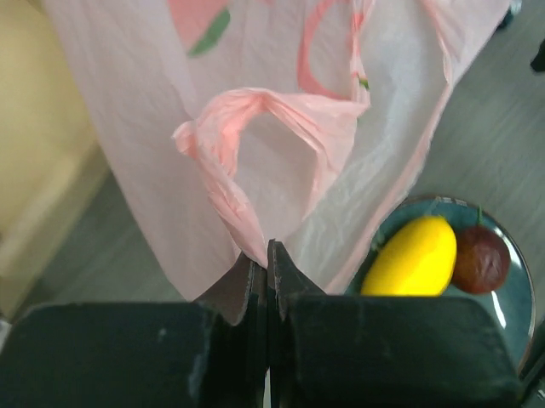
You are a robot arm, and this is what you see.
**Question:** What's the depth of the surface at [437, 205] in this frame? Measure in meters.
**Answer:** around 0.337 meters

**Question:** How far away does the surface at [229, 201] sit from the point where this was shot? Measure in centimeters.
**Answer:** around 12.9 centimeters

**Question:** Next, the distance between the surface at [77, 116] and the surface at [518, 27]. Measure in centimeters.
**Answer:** around 49.9 centimeters

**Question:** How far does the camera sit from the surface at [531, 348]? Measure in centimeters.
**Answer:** around 37.0 centimeters

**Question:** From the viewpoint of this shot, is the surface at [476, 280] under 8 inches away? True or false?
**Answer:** false

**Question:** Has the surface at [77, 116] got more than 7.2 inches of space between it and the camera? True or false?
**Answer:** true

